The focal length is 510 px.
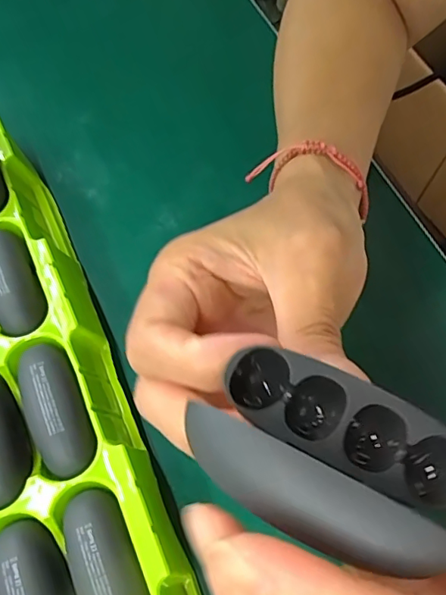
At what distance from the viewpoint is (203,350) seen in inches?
5.64

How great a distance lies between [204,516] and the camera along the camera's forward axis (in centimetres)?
11.1

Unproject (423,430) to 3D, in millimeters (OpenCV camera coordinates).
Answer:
(49, 33, 120)

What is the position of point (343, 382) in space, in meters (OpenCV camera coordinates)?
(0.031, 0.023, 0.128)

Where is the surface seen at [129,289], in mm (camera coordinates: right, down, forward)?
(-53, -1, 293)

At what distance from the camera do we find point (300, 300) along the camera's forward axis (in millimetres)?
162

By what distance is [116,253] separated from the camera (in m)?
0.302

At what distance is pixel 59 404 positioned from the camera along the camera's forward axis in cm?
21.2

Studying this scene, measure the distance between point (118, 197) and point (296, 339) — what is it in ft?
0.659

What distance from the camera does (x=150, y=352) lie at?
150 millimetres

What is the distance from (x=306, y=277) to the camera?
0.539 ft

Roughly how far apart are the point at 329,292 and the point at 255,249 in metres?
0.031

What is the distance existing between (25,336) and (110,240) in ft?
0.290

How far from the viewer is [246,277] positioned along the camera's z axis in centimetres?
18.0

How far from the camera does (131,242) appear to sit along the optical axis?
1.004 ft
